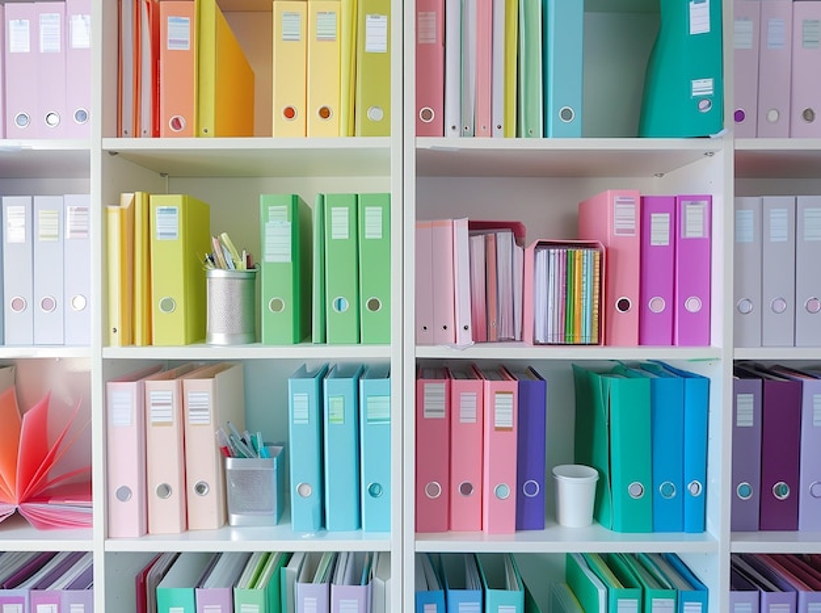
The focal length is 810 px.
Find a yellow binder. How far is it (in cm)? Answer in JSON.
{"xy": [179, 268], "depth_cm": 159.8}
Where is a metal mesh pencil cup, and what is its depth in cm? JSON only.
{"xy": [231, 306], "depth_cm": 163.1}
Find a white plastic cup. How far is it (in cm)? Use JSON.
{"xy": [575, 494], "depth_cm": 164.9}
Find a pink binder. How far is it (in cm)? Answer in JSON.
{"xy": [499, 450], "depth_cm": 159.4}
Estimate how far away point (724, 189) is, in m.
1.54
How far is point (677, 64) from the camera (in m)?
1.56
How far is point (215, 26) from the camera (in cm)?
159.6
